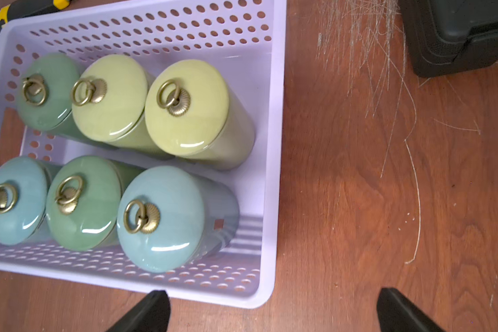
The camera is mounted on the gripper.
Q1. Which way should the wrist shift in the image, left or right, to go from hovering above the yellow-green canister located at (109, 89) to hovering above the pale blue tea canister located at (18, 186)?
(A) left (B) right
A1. (A) left

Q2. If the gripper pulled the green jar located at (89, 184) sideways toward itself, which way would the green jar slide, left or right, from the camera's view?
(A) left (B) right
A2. (B) right

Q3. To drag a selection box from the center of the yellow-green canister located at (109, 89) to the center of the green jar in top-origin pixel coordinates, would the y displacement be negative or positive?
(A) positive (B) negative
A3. (A) positive

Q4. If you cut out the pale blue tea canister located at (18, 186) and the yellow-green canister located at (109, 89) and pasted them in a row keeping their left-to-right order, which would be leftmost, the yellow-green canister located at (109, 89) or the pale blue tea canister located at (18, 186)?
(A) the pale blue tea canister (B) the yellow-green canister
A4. (A) the pale blue tea canister

